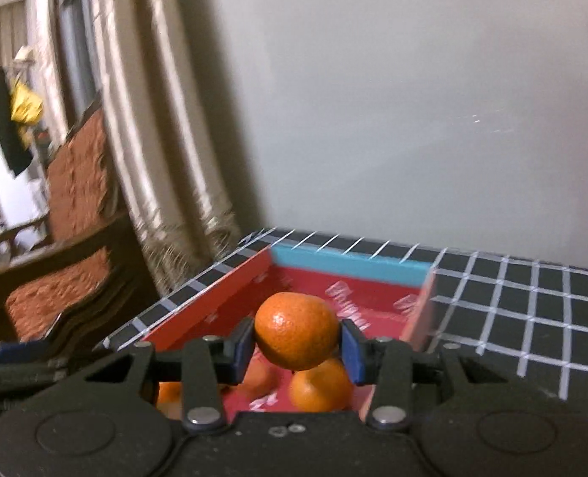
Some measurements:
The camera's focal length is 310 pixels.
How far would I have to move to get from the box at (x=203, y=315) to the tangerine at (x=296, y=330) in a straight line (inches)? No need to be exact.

I'd say 7 inches.

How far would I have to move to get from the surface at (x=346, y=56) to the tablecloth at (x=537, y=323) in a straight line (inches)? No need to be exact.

I'd say 15 inches.

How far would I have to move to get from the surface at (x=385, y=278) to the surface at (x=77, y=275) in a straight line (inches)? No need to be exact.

I'd say 48 inches.

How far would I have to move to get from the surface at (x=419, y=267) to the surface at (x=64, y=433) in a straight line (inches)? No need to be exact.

I'd say 9 inches.

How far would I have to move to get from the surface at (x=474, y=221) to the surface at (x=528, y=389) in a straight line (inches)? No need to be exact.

I'd say 14 inches.

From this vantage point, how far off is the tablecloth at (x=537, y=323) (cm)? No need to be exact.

The camera is 21 centimeters from the tablecloth at (x=537, y=323).

